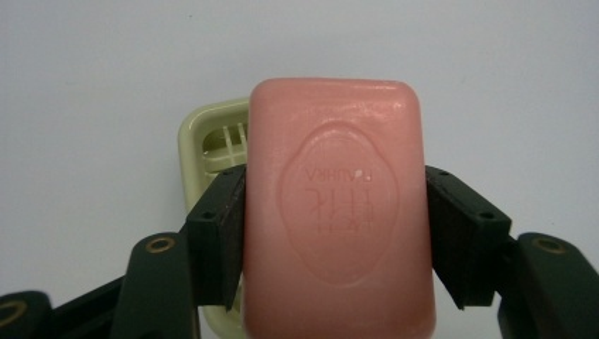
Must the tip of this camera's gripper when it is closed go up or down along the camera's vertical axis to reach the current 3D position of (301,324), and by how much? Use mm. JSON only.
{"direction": "down", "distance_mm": 29}

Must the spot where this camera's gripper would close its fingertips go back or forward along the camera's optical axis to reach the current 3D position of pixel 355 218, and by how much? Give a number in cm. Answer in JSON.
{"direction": "back", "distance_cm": 3.6}

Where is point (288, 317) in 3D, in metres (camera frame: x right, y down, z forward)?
(-0.003, 0.035, 0.073)

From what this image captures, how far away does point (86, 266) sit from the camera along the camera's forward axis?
166mm

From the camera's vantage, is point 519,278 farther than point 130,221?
No

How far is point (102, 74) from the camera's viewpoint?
21.3 cm

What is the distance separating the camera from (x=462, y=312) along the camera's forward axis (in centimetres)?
16.5

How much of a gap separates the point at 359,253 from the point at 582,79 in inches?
10.41

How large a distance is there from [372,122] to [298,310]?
2.05 inches

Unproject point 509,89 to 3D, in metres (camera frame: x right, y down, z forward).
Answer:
(0.153, -0.059, 0.223)

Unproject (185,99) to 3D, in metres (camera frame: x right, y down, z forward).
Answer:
(-0.078, -0.048, 0.208)

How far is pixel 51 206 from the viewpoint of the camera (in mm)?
177

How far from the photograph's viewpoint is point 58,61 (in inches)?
8.49

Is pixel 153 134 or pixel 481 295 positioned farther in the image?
pixel 153 134

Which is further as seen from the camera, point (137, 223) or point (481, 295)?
point (137, 223)

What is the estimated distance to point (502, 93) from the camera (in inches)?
8.69

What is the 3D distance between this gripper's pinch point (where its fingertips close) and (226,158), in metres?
0.083

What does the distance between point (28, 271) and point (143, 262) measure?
0.158 meters

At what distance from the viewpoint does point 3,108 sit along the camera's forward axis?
200 millimetres

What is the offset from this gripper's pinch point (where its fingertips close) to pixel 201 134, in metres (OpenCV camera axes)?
(-0.065, -0.027, 0.058)

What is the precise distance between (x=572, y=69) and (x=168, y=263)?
0.999 feet

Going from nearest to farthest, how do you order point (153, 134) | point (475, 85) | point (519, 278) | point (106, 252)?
point (519, 278)
point (106, 252)
point (153, 134)
point (475, 85)

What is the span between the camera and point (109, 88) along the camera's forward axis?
209mm

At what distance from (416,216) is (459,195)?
12 millimetres

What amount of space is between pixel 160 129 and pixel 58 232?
8.1 cm

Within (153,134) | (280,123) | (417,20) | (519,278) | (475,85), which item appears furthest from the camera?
(417,20)

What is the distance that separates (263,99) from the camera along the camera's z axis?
0.086m
